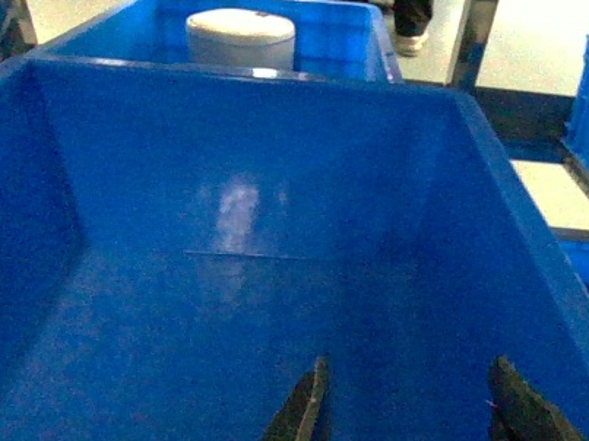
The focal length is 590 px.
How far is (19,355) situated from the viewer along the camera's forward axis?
441 mm

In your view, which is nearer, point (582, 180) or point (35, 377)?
point (35, 377)

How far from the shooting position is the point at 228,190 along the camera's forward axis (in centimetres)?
52.0

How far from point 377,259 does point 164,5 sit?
0.53 m

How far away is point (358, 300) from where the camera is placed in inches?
19.80

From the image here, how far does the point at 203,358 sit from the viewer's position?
44.8 cm

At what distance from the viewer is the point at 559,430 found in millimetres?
74

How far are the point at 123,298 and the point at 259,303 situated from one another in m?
0.11

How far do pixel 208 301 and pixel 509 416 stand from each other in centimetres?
43.0

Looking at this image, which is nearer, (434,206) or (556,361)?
(556,361)

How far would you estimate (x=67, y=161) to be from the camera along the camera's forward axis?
20.29 inches

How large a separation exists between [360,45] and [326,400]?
0.82 metres

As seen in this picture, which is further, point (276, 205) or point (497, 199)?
point (276, 205)

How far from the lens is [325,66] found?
880 mm

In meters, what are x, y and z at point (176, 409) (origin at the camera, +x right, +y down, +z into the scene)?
(-0.081, 0.131, 0.409)

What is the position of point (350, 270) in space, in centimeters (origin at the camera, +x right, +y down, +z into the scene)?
(5.1, 4.6, 53.3)

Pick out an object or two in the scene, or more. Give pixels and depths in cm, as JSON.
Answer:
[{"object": "white cylinder", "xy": [241, 37], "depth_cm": 76.4}, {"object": "deep blue container", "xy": [241, 321], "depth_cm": 48.0}]

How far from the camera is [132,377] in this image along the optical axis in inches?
17.00
